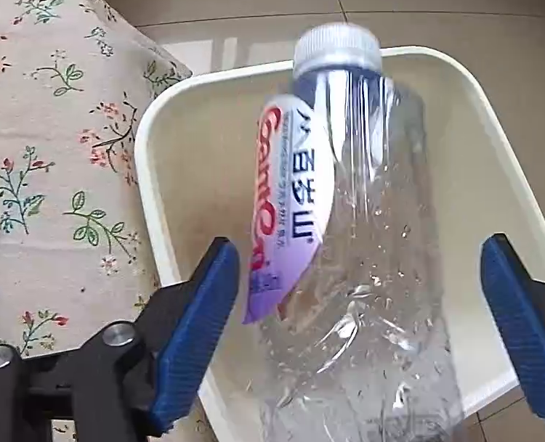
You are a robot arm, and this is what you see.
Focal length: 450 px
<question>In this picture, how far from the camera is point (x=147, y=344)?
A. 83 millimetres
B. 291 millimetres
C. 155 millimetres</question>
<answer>A</answer>
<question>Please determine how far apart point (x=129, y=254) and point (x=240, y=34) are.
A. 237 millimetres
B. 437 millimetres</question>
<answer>B</answer>
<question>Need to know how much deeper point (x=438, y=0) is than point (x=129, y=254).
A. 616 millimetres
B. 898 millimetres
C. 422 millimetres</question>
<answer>C</answer>
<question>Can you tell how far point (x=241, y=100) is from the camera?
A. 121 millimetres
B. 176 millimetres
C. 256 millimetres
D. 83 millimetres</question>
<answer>C</answer>
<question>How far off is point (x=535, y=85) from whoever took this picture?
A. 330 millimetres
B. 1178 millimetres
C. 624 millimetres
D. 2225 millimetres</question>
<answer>C</answer>
